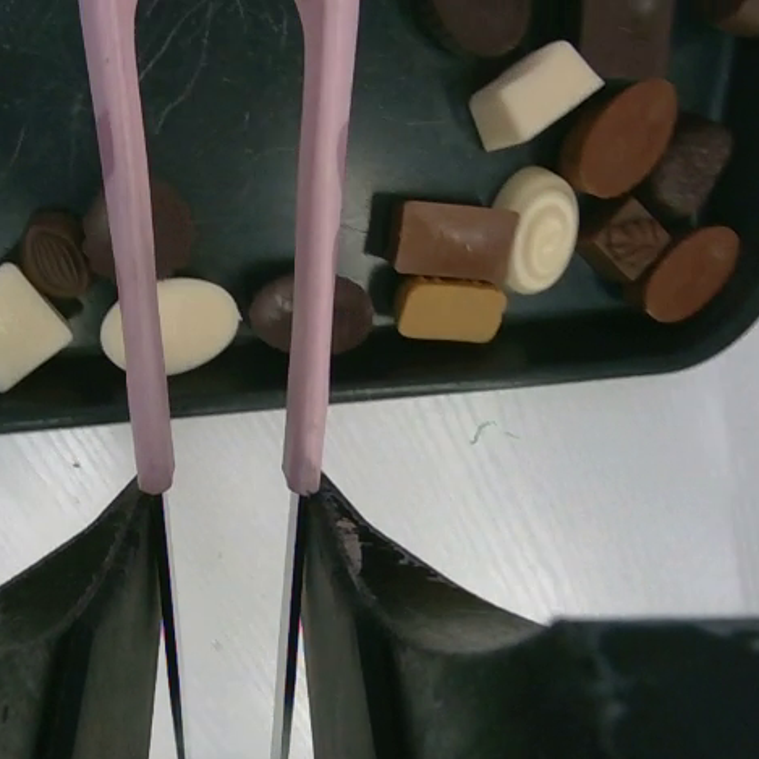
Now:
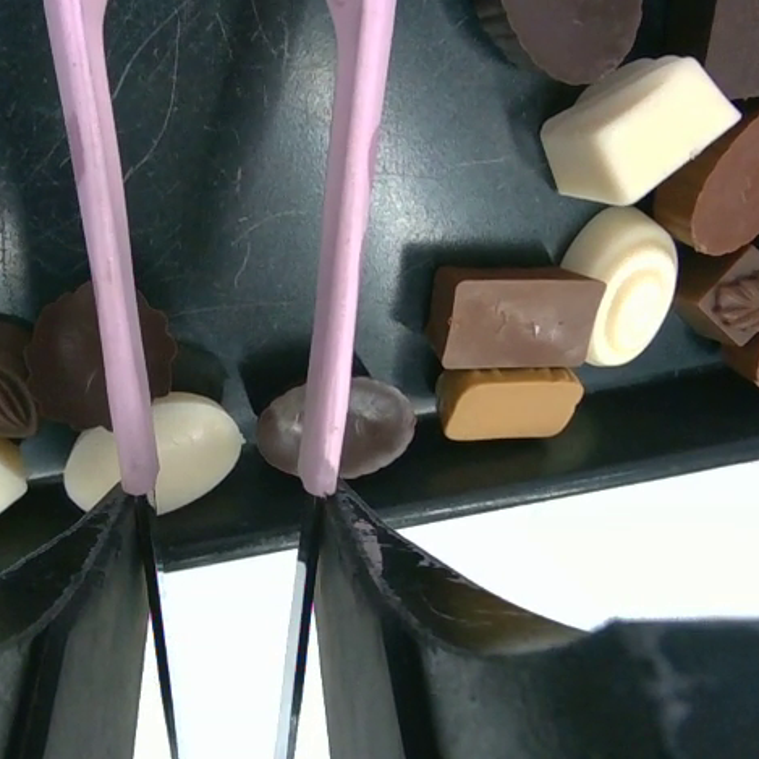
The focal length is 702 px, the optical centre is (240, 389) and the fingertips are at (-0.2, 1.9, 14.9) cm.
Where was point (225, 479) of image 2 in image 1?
[225, 350]
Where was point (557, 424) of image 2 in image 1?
[488, 332]
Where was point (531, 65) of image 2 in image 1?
[455, 43]
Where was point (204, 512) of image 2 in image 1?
[208, 380]
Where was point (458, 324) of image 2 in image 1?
[407, 236]
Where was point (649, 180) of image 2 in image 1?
[539, 125]
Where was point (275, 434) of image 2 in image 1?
[265, 309]
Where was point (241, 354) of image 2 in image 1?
[243, 258]
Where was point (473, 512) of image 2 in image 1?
[423, 393]
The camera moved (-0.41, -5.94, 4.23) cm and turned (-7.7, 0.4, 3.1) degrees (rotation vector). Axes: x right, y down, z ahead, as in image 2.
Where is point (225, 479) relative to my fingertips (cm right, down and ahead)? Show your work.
In image 1: (225, 350)
Lens distortion: small
Without the rotation = (225, 350) rotated by (7.7, -0.4, -3.1) degrees = (215, 255)
Shift in y = 255 - 479 = -224 px
Pixels from centre = 255 - 389 = -134 px
Depth = (focal length × move down - pixels from centre × move ahead) / shift = (702 × (-5.94) - (-134) × 4.23) / (-224) = (-4169.88 - (-566.82)) / (-224) = -3603.06 / (-224) = 16.1 cm
Right of the camera = (x - centre x) × depth / focal length = (225 - 240) × 16.1 / 702 = -0.3 cm
Down from the camera = (y - centre y) × depth / focal length = (479 - 389) × 16.1 / 702 = 2.1 cm
Offset = (right, down, depth) - fingertips = (-0.3, 2.1, 16.1) - (-0.2, 1.9, 14.9) = (-0.1, 0.2, 1.2) cm
Would the fingertips close on that exact spot? maybe
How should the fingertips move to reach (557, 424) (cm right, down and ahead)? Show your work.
In image 1: (488, 332)
Lens distortion: small
Without the rotation = (488, 332) rotated by (7.7, -0.4, -3.1) degrees = (482, 222)
Shift in y = 222 - 424 = -202 px
Pixels from centre = 222 - 389 = -167 px
Depth = (focal length × move down - pixels from centre × move ahead) / shift = (702 × (-5.94) - (-167) × 4.23) / (-202) = (-4169.88 - (-706.41)) / (-202) = -3463.47 / (-202) = 17.1 cm
Right of the camera = (x - centre x) × depth / focal length = (557 - 240) × 17.1 / 702 = 7.7 cm
Down from the camera = (y - centre y) × depth / focal length = (424 - 389) × 17.1 / 702 = 0.9 cm
Offset = (right, down, depth) - fingertips = (7.7, 0.9, 17.1) - (-0.2, 1.9, 14.9) = (7.9, -1.0, 2.2) cm
Would the fingertips close on that exact spot? no
